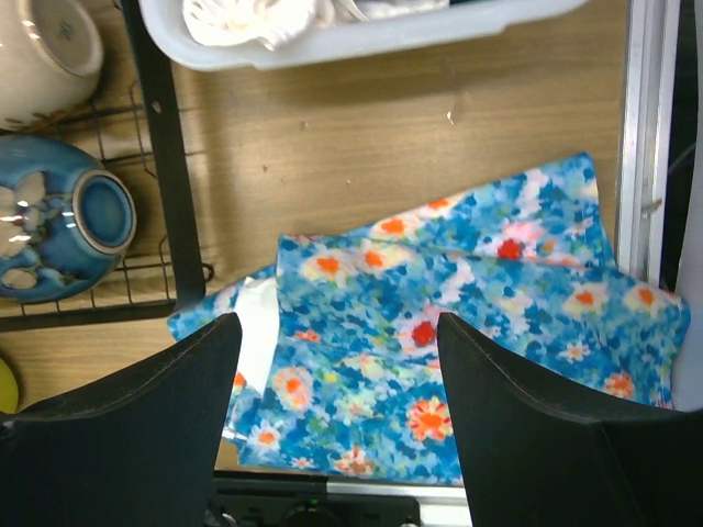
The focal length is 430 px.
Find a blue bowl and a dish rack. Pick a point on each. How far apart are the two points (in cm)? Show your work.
Blue bowl: pixel (67, 211), depth ≈ 27.6 cm
Dish rack: pixel (162, 275), depth ≈ 38.6 cm
Difference in the image plane ≈ 4.5 cm
Depth difference = 38.6 - 27.6 = 11.0 cm
Total distance = sqrt(difference in the image plane^2 + depth difference^2) = sqrt(4.5^2 + 11.0^2) = 11.9 cm
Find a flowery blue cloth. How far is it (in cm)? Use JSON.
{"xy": [511, 255], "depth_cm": 34.5}
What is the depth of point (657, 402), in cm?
35.6
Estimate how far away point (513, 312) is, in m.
0.34
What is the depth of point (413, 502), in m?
0.39
